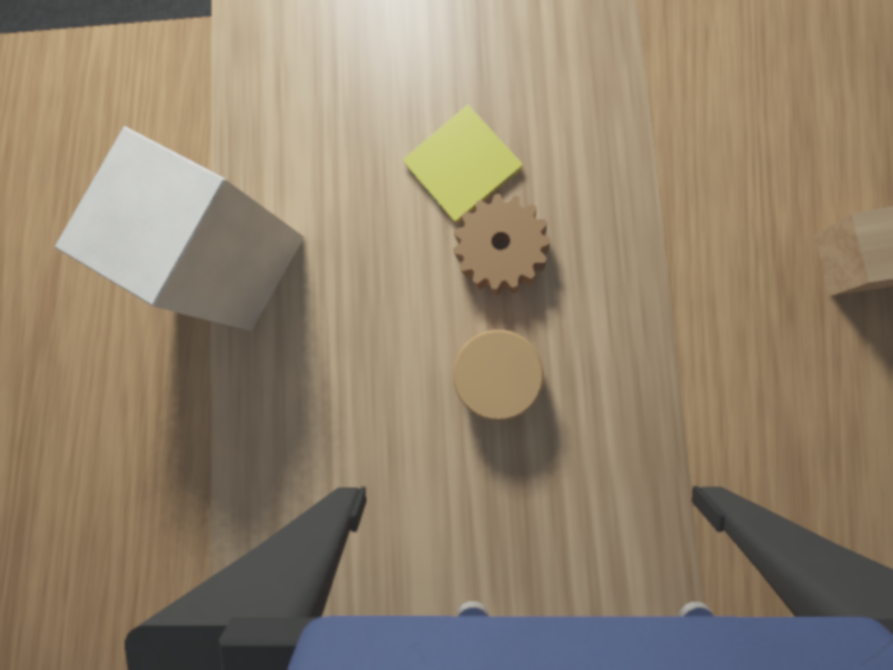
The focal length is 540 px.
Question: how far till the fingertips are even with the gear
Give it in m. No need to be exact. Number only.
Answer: 0.15

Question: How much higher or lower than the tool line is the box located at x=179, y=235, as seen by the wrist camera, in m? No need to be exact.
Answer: up: 0.07

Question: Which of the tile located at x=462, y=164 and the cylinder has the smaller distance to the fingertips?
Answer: cylinder

